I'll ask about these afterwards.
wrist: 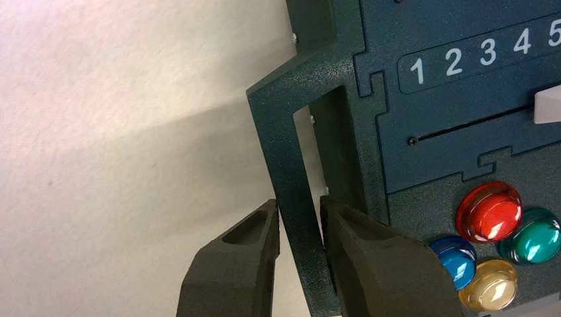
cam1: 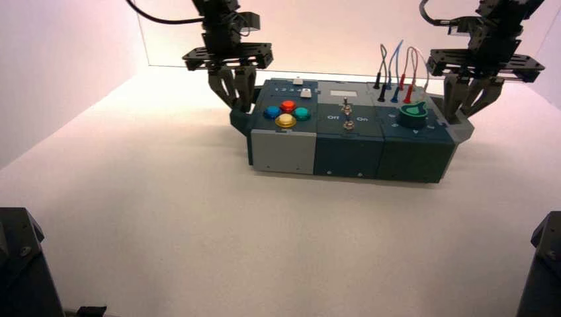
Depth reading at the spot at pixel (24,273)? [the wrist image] ~21.0 cm
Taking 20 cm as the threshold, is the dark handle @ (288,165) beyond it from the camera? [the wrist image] no
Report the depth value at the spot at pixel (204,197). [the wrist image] ~21.1 cm
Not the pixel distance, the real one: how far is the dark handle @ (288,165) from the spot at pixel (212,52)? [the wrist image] ~10.7 cm
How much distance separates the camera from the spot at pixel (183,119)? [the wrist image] ~19.1 cm
